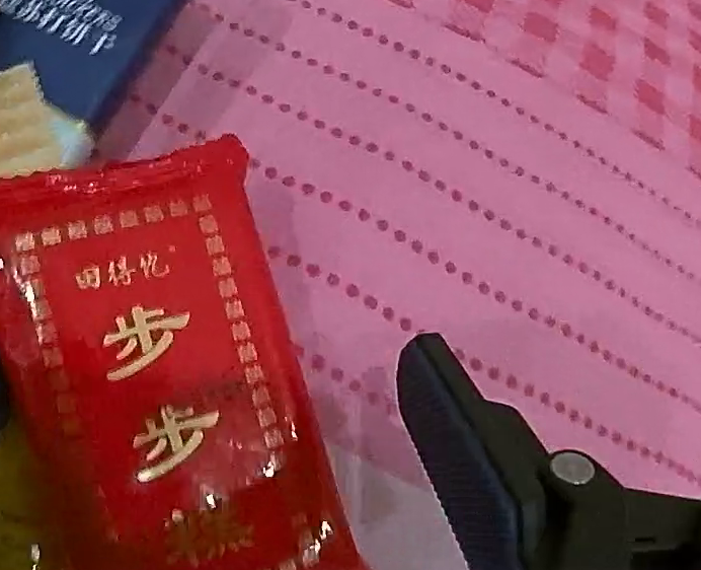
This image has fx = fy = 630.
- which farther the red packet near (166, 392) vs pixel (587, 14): Pixel (587, 14)
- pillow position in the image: Not in view
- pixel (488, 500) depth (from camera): 83mm
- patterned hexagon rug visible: No
